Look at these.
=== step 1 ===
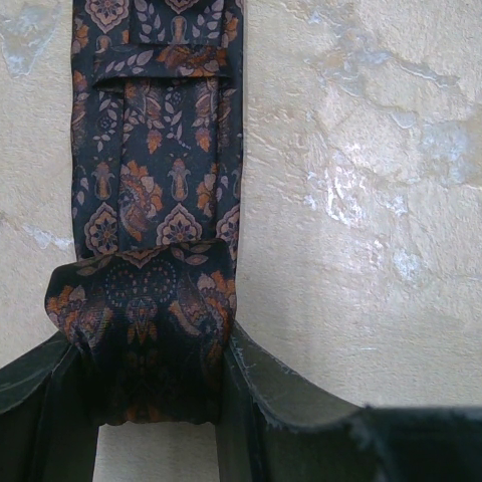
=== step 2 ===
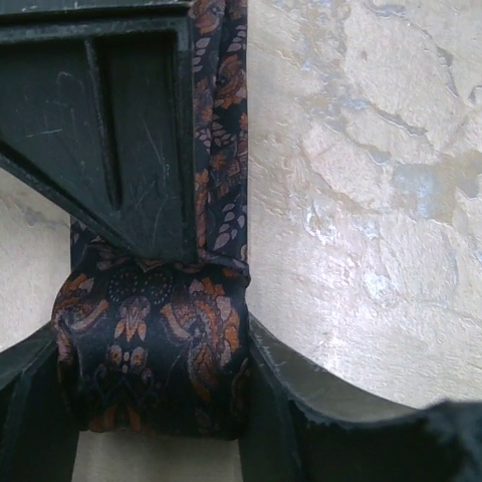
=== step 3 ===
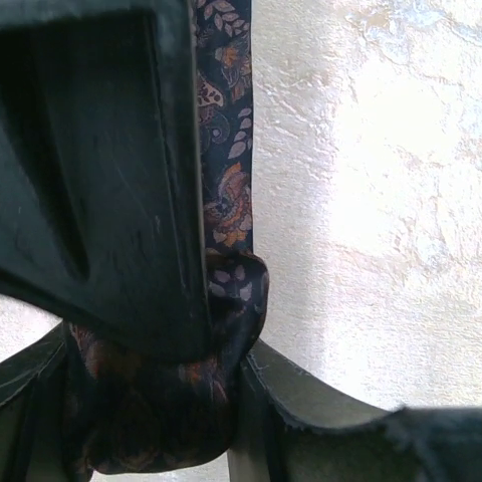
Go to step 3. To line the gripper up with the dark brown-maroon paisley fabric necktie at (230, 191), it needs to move 19 mm to the right.
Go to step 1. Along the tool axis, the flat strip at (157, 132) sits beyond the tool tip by 50 mm.
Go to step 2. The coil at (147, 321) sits 34 mm from the gripper's fingertips.
